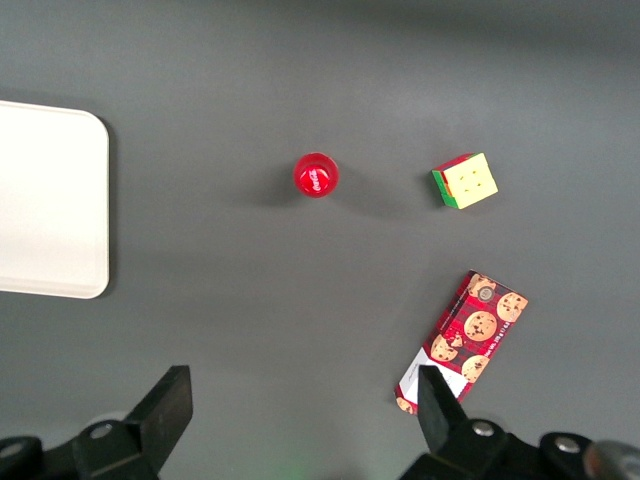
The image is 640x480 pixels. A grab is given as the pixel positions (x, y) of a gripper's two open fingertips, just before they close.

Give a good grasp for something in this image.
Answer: [[446, 153], [467, 209]]

